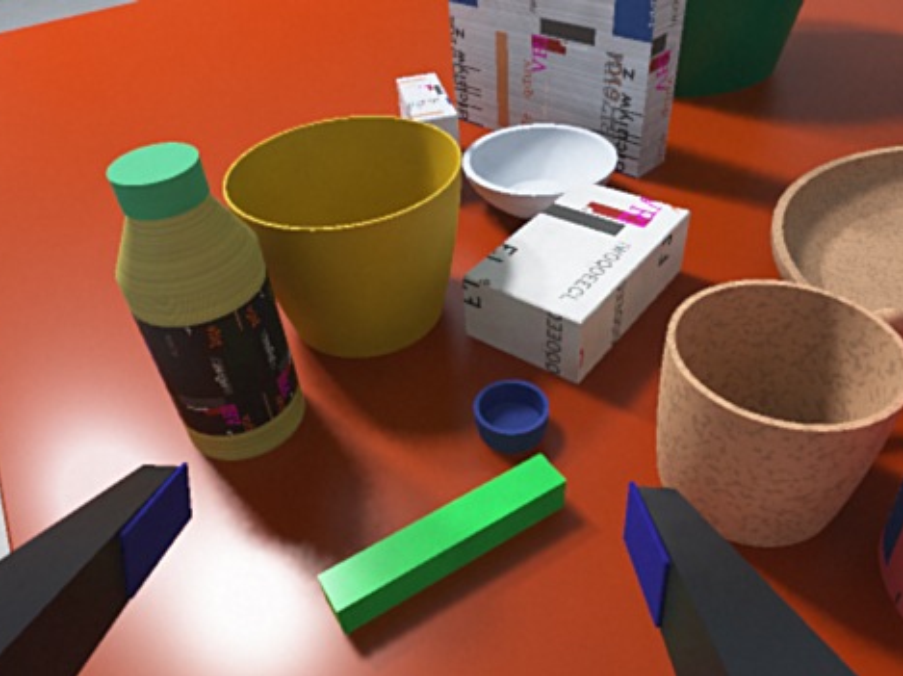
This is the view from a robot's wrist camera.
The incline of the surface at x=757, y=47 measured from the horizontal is 79°.
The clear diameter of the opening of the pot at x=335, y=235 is 10.3 cm.
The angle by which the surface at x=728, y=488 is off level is 86°.
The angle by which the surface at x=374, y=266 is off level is 82°.
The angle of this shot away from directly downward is 50°.
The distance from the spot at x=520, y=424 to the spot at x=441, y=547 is 7.4 cm.
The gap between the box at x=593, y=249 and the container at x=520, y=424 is 2.2 cm.
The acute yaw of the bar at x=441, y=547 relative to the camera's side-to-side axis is 32°.
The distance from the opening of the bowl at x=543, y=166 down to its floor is 2.6 cm.
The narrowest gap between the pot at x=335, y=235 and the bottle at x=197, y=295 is 0.9 cm.
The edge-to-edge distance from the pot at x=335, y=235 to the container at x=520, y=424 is 5.2 cm.
